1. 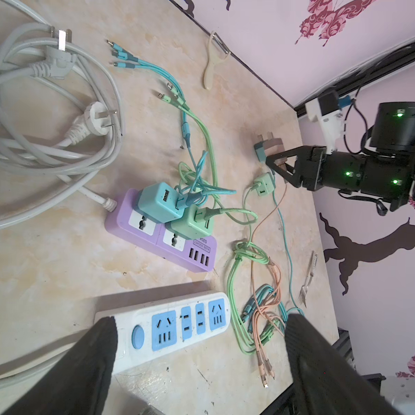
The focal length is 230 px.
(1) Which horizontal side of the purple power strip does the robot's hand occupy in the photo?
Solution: right
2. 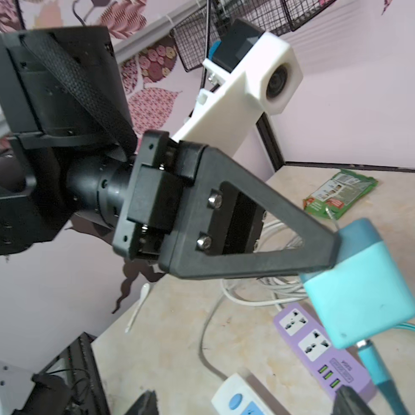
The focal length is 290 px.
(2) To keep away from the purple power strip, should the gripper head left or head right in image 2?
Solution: left
